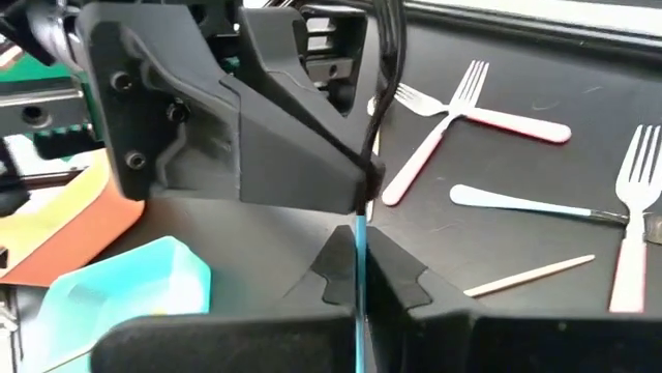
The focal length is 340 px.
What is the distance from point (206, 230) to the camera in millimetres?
440

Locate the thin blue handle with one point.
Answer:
(359,223)

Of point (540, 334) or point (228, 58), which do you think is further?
point (228, 58)

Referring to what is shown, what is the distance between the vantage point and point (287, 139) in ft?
0.294

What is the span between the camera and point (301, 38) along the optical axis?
13.4cm

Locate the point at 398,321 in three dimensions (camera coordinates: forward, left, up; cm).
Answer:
(7.0, -1.4, -2.9)

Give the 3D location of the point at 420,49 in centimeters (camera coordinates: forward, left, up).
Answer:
(46.2, -12.4, 18.6)

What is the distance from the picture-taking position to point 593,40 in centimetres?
35.1

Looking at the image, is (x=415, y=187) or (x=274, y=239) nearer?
(x=415, y=187)

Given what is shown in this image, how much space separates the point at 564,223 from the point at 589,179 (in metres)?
0.048

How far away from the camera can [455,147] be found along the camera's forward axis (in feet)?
1.180

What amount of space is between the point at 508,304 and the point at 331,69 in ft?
0.755

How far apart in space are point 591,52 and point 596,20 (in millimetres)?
35

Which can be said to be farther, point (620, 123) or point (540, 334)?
point (620, 123)

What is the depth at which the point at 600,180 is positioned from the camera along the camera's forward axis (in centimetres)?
28.8

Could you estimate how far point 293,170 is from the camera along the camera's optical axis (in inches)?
3.60

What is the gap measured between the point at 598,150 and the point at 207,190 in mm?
342

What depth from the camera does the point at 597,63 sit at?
34.5 centimetres
